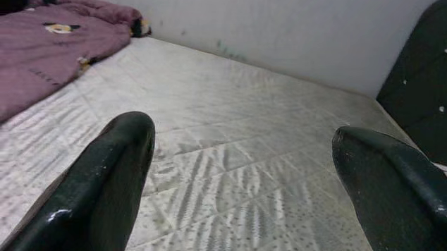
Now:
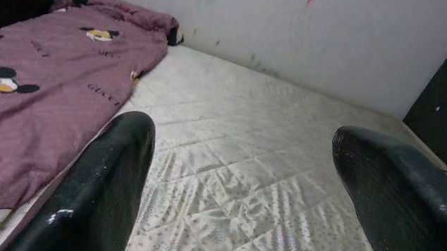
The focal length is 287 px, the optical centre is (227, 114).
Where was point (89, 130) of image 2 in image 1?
[16, 103]
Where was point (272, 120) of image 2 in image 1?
[220, 98]
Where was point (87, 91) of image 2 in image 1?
[26, 74]
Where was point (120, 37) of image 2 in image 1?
[81, 30]
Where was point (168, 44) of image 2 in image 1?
[133, 35]
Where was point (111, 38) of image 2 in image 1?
[70, 31]
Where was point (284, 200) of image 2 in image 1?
[201, 164]
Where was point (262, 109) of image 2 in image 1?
[214, 89]
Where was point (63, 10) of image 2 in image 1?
[32, 9]
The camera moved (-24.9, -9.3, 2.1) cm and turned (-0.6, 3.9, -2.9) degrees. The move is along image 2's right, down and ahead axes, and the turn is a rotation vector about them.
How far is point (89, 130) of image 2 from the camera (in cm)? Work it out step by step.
In image 1: (16, 103)
Lens distortion: small
With the camera's turn undone = (16, 103) rotated by (0.6, -3.9, 2.9) degrees = (-15, 88)
Shift in x = -15 − 89 = -104 px
Pixels from centre = -15 − 227 = -242 px
Depth = (focal length × move right − pixels from centre × move ahead) / shift = (287 × (-24.9) − (-242) × 2.1) / (-104) = (-7146.3 − (-508.2)) / (-104) = -6638.1 / (-104) = 63.8 cm
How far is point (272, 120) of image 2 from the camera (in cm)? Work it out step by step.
In image 1: (220, 98)
Lens distortion: small
With the camera's turn undone = (220, 98) rotated by (0.6, -3.9, 2.9) degrees = (201, 94)
Shift in x = 201 − 272 = -71 px
Pixels from centre = 201 − 227 = -26 px
Depth = (focal length × move right − pixels from centre × move ahead) / shift = (287 × (-24.9) − (-26) × 2.1) / (-71) = (-7146.3 − (-54.6)) / (-71) = -7091.7 / (-71) = 99.9 cm
